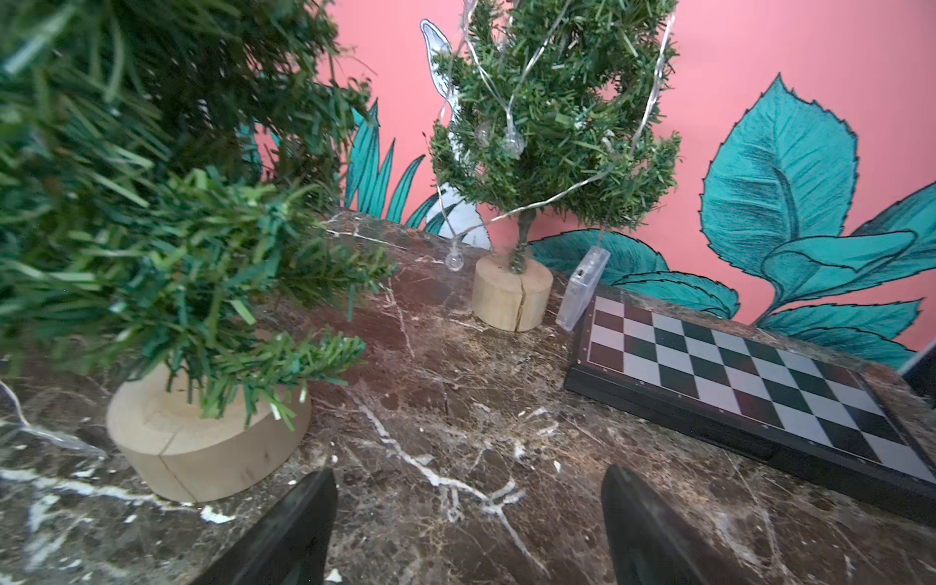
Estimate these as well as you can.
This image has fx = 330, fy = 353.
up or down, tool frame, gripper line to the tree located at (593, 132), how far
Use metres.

Relative to where the jaws point in the wrist view, the tree located at (593, 132) is 0.084 m up.

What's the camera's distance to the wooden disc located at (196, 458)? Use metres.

Seen from the camera, the wooden disc located at (196, 458) lies at a depth of 0.187 m.

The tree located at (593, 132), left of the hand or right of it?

From the hand's current position, the tree located at (593, 132) is to the right.

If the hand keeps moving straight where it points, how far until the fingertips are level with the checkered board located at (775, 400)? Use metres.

The remaining forward travel before the fingers are even with the checkered board located at (775, 400) is 0.167 m.

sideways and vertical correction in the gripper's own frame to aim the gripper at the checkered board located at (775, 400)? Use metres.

The alignment correction needed for the checkered board located at (775, 400) in the gripper's own frame is 0.280 m right and 0.120 m down.

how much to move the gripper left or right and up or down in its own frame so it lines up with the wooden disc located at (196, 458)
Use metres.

To center the wooden disc located at (196, 458) on the tool axis, the gripper moves 0.154 m left and 0.071 m down.

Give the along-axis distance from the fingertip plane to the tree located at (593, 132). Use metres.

Counting only the direction the gripper points, the tree located at (593, 132) is ahead of the jaw tips by 0.182 m.

